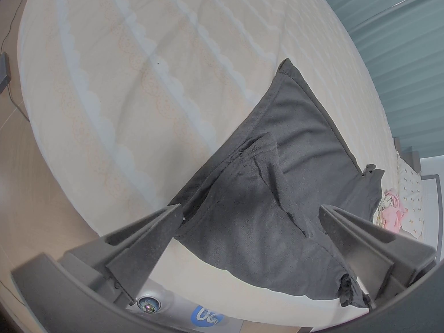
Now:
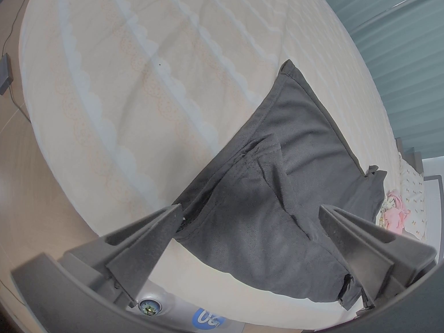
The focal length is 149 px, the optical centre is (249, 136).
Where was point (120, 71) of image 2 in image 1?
[119, 69]
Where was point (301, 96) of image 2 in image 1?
[299, 95]
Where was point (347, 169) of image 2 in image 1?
[345, 167]
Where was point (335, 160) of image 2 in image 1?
[332, 158]
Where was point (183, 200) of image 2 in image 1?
[181, 198]
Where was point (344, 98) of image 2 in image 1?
[342, 97]
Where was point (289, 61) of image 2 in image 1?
[287, 60]
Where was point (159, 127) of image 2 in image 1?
[157, 126]
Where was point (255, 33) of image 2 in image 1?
[253, 32]
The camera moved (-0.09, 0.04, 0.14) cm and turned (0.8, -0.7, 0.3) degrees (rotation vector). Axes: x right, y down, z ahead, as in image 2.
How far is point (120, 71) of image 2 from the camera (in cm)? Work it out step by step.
Match in image 1: (119, 69)
Lens distortion: too large to triangulate
Depth by eye ≈ 10.9 cm
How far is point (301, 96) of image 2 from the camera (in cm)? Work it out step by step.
Match in image 1: (299, 95)
Lens distortion: small
Without the rotation = (299, 95) rotated by (-0.8, 0.7, -0.3) degrees = (301, 97)
Parallax in y = 97 − 96 = 1 px, too small to triangulate
Depth by eye ≈ 23.8 cm
